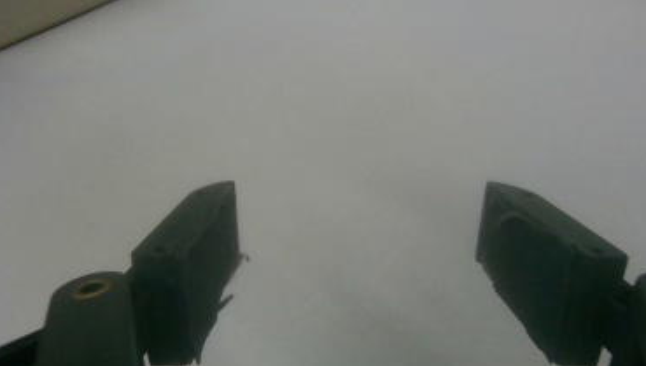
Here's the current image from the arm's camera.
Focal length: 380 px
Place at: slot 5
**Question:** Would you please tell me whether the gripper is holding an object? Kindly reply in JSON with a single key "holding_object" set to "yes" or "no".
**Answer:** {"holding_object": "no"}

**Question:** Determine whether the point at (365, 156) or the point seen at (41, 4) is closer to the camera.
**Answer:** point at (365, 156)

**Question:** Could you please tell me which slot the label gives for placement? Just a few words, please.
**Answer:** Slot 5

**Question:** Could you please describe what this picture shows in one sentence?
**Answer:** Two dark gripper fingers are held apart over a plain, pale grayish-white surface, with a beige edge visible in the top left corner.

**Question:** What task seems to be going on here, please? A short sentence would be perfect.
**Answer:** No clear task is visible, as the open gripper is simply over an empty pale surface.

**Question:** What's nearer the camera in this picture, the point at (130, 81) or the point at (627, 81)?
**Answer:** point at (627, 81)

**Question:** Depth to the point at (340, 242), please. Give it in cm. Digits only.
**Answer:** 17.8

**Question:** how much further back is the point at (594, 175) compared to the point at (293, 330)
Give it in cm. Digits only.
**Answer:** 3.2

